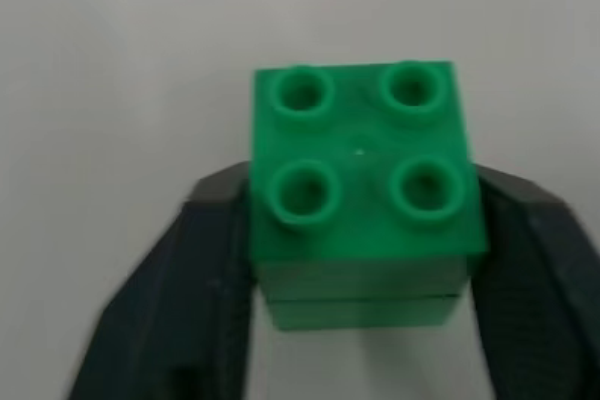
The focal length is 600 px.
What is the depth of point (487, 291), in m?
0.084
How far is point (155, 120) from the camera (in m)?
0.128
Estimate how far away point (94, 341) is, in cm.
6.4
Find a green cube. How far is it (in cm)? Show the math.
Position in the image: (362, 173)
Edge pixels: (361, 66), (372, 326)
Apparent size = √((372 - 361)² + (326 - 66)²) = 260 px
Actual size ≈ 4.0 cm
Depth = focal length × actual size / apparent size = 600 × 4.0 / 260 = 9.2 cm
